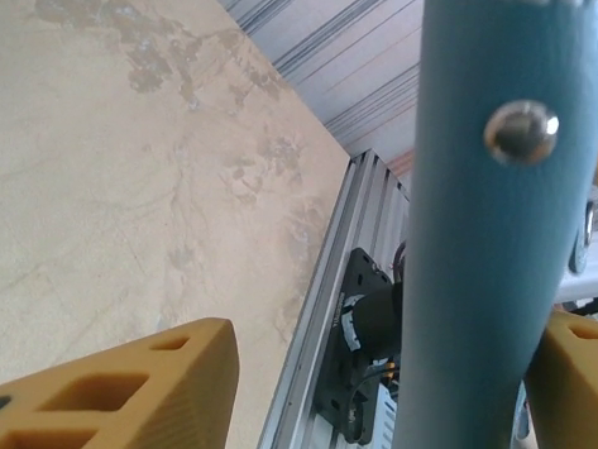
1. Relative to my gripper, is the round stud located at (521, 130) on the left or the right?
right
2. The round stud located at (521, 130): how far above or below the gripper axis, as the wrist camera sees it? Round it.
up by 5 centimeters
